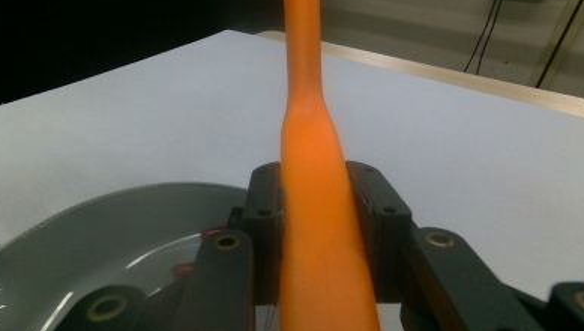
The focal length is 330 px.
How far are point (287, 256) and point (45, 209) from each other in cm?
21.9

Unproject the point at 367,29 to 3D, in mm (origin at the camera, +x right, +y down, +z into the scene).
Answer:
(325, -590, 1428)

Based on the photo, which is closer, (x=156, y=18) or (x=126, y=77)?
(x=126, y=77)

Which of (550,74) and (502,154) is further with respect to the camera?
(550,74)

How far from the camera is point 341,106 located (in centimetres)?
33.5

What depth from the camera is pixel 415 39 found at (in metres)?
1.34

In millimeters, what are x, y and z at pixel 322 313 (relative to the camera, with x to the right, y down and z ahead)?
(6, 31, 68)

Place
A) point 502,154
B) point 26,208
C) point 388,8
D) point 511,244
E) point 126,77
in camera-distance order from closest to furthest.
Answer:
1. point 511,244
2. point 26,208
3. point 502,154
4. point 126,77
5. point 388,8

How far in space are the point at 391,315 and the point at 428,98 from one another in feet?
0.82

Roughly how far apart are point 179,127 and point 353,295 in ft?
0.88

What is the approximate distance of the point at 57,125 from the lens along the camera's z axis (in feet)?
1.01

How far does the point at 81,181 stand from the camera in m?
0.24

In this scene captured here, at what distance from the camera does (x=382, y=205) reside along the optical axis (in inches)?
3.18

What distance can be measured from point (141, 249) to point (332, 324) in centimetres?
15.2

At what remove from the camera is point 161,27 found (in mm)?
756

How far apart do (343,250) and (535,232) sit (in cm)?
18.6

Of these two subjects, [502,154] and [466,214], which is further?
[502,154]

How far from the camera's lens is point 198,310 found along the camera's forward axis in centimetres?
5.2

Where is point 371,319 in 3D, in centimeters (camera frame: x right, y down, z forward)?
(1.7, 3.2, 6.8)

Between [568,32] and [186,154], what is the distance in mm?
1363

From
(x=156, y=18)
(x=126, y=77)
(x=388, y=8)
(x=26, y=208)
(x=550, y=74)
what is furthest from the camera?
(x=388, y=8)

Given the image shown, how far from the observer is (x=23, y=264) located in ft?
0.50

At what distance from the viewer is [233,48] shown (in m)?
0.47
